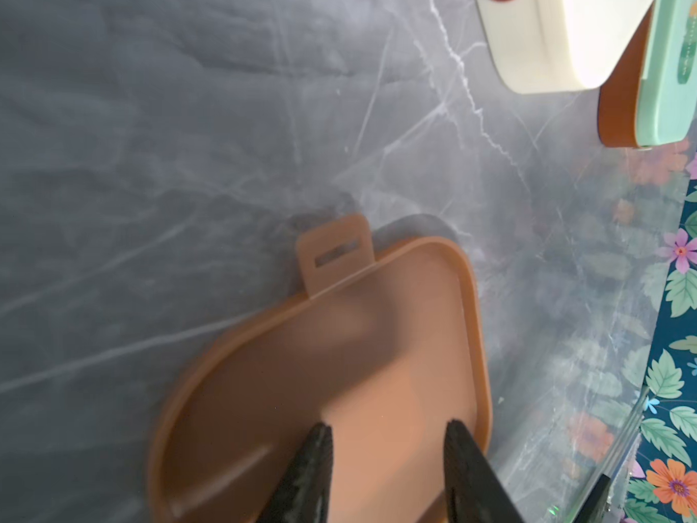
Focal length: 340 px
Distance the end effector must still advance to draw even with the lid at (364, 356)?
1.7 centimeters or so.
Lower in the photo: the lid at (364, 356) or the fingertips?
In the photo, the fingertips appear lower than the lid at (364, 356).
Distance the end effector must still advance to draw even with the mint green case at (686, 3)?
14.2 centimeters or so.
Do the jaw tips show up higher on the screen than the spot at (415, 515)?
Yes.
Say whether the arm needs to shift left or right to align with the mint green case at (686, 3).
Right, as far as I can tell.
